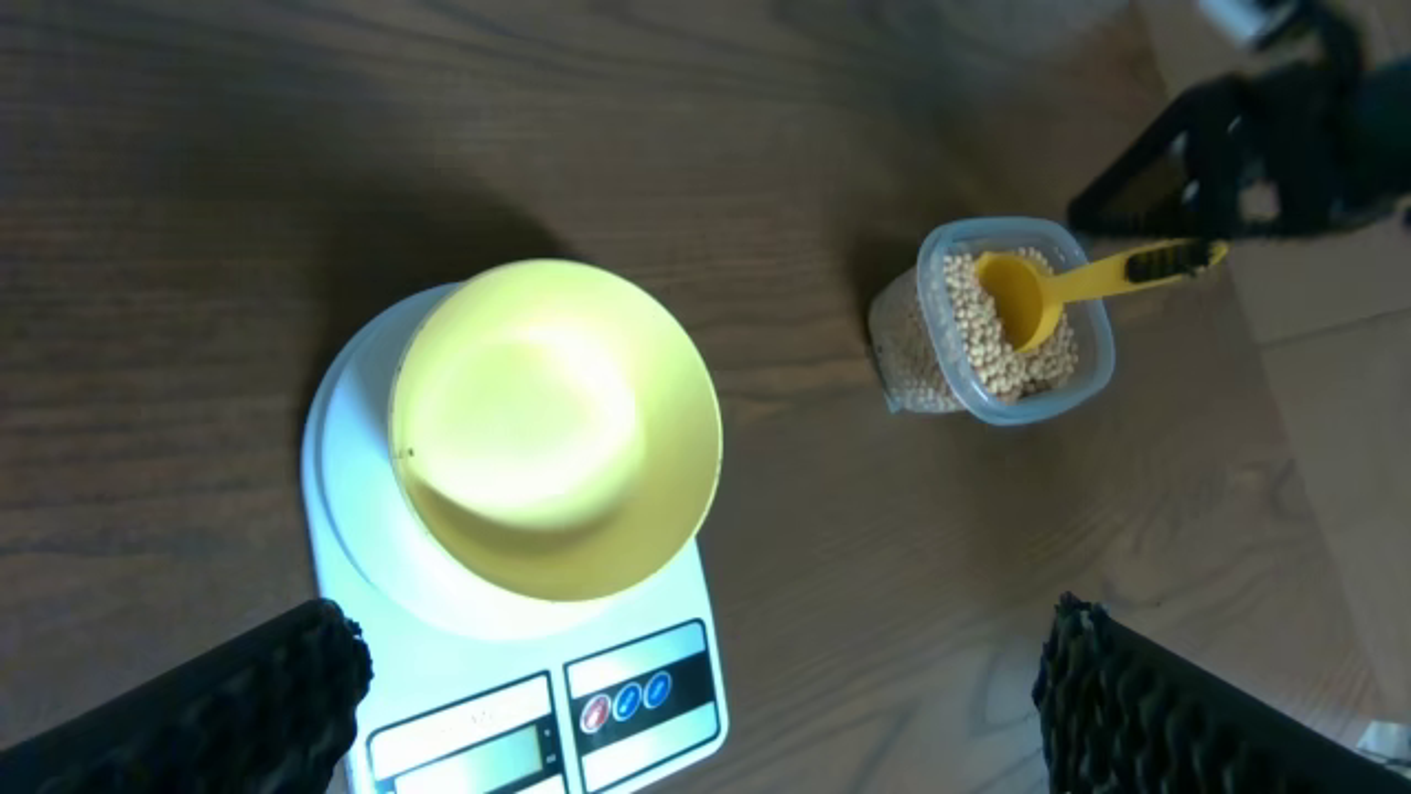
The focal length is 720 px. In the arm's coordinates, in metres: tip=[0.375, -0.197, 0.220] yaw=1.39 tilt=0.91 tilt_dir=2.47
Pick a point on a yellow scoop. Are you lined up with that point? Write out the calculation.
Yellow scoop: at (1030, 294)
Spot straight below the gripper: (415, 634)
Gap right in the image ~ 0.317 m
Gap up in the image ~ 0.198 m
Image right, in the arm's axes = (cos(yaw), sin(yaw)) = (cos(1.39), sin(1.39)) = (0.180, 0.984)
Image up, in the arm's axes = (-sin(yaw), cos(yaw)) = (-0.984, 0.180)
Move = gap right * image right + gap up * image up = 0.317 * (0.180, 0.984) + 0.198 * (-0.984, 0.180) = (-0.138, 0.348) m
New position = tip + move = (0.375, -0.197) + (-0.138, 0.348) = (0.237, 0.151) m
Length of the move = sqrt((-0.138)**2 + 0.348**2) = 0.374 m
Lined up (within 0.02 m)? 0.374 >= 0.02, so no
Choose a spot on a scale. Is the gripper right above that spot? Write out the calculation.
Scale: at (536, 698)
Spot straight below the gripper: (415, 634)
Gap right in the image ~ 0.050 m
Gap up in the image ~ -0.023 m
Image right, in the arm's axes = (cos(yaw), sin(yaw)) = (cos(1.39), sin(1.39)) = (0.180, 0.984)
Image up, in the arm's axes = (-sin(yaw), cos(yaw)) = (-0.984, 0.180)
Move = gap right * image right + gap up * image up = 0.050 * (0.180, 0.984) + (-0.023) * (-0.984, 0.180) = (0.032, 0.045) m
New position = tip + move = (0.375, -0.197) + (0.032, 0.045) = (0.407, -0.152) m
Length of the move = sqrt(0.032**2 + 0.045**2) = 0.055 m
Lined up (within 0.02 m)? 0.055 >= 0.02, so no
